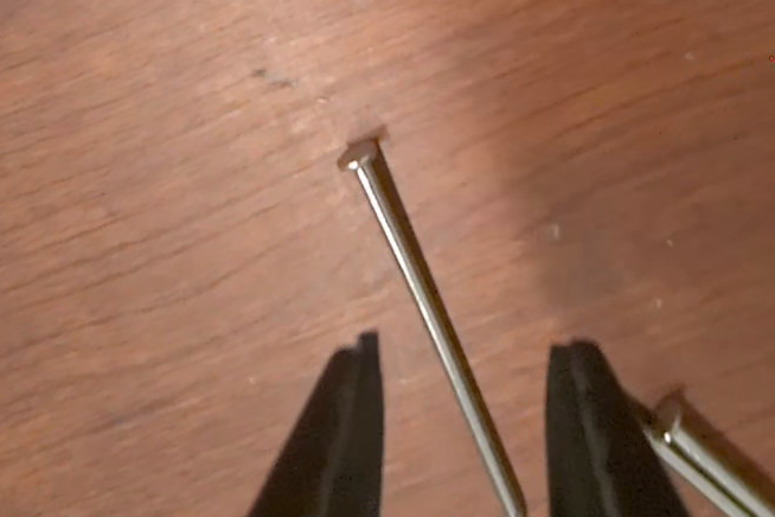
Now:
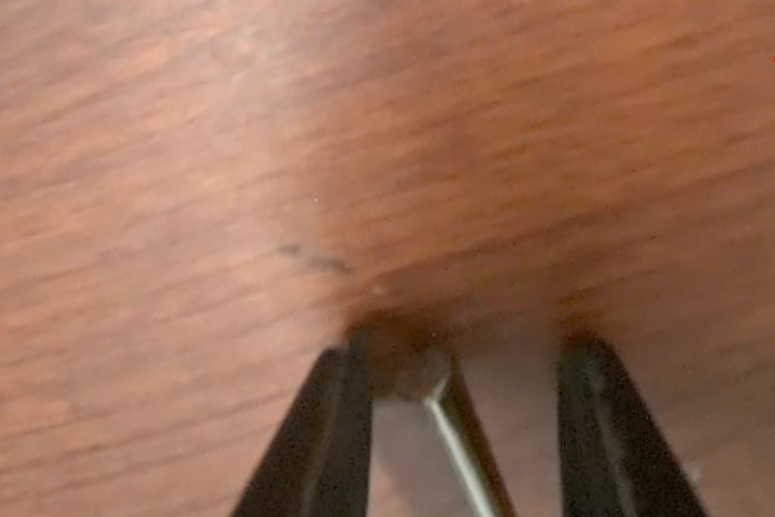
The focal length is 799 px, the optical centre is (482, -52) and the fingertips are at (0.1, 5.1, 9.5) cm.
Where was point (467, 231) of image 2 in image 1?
[379, 50]
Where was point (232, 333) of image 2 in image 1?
[220, 142]
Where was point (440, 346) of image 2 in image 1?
[367, 141]
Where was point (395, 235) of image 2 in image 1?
[330, 57]
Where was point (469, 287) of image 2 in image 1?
[383, 93]
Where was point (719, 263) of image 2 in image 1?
[553, 62]
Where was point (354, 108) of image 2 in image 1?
out of view
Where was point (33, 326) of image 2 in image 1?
[80, 148]
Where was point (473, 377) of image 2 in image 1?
[393, 161]
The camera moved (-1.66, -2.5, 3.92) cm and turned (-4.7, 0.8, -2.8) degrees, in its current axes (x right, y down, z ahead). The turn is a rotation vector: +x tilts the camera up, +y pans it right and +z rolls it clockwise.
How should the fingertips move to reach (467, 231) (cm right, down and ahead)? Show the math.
Same point in image 1: (379, 50)
Lens distortion: small
Corrected for the turn = (379, 50) rotated by (4.7, -0.8, 2.8) degrees = (365, -21)
Disparity in y = -21 - 231 = -252 px
Pixels from centre = -21 - (-52) = 31 px
Depth = (focal length · move down - pixels from centre · move ahead) / disparity = (799 · (-2.5) - 31 · 3.92) / (-252) = (-1997.5 - 121.52) / (-252) = -2119.02 / (-252) = 8.4 cm
Right of the camera ≈ -0.2 cm
Down from the camera ≈ 2.8 cm
Offset = (right, down, depth) - fingertips = (-0.2, 2.8, 8.4) - (0.1, 5.1, 9.5) = (-0.3, -2.3, -1.1) cm
Would closing now pinch that exact spot? no
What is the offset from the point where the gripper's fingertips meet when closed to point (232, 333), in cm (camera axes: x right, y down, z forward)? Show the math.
Same point in image 1: (220, 142)
Lens distortion: small
Corrected for the turn = (220, 142) rotated by (4.7, -0.8, 2.8) degrees = (204, 62)
Disparity in y = 62 - 333 = -271 px
Pixels from centre = 62 - (-52) = 114 px
Depth = (focal length · move down - pixels from centre · move ahead) / disparity = (799 · (-2.5) - 114 · 3.92) / (-271) = (-1997.5 - 446.88) / (-271) = -2444.38 / (-271) = 9.0 cm
Right of the camera ≈ -2.8 cm
Down from the camera ≈ 4.1 cm
Offset = (right, down, depth) - fingertips = (-2.8, 4.1, 9.0) - (0.1, 5.1, 9.5) = (-2.9, -1.0, -0.5) cm
Would closing now pinch that exact spot? maybe
